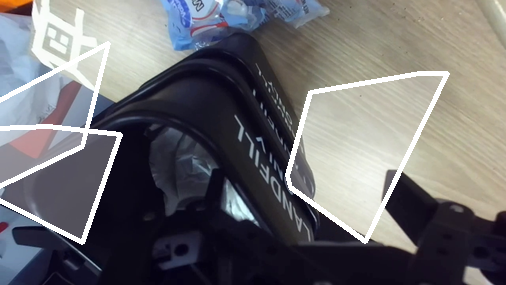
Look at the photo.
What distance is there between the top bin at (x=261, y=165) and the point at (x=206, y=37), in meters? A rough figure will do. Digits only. 0.18
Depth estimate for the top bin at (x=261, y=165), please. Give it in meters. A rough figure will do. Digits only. 0.18
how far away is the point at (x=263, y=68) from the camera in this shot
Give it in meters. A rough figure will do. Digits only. 0.30
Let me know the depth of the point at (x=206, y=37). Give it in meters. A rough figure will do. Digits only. 0.30
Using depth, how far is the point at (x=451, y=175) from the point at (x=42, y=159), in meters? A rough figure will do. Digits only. 0.49
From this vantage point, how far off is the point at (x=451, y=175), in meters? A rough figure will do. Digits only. 0.43
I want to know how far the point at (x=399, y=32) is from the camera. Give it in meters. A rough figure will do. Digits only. 0.35
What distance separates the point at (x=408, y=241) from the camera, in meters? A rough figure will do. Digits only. 0.50
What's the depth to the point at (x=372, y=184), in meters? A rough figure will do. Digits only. 0.46
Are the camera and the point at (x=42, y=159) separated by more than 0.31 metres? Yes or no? No
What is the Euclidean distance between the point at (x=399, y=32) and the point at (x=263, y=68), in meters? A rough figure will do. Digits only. 0.18
